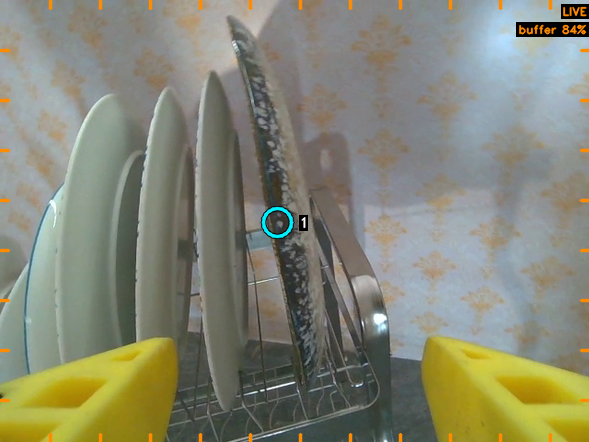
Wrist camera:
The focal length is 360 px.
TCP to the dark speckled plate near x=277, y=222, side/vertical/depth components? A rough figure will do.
left by 0 inches, up by 0 inches, forward by 3 inches
